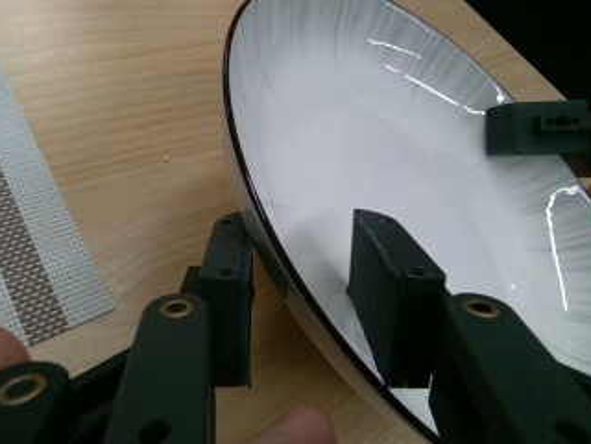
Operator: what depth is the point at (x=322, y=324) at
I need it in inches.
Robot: About 2.9 inches.
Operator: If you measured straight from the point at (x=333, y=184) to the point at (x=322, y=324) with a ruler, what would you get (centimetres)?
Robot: About 8.3 centimetres.
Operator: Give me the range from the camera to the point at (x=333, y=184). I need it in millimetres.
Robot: About 150 millimetres.
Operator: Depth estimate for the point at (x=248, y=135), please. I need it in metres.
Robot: About 0.120 metres.
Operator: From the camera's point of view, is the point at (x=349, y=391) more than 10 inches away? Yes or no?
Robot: No.
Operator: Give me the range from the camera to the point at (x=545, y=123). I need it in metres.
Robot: About 0.190 metres.
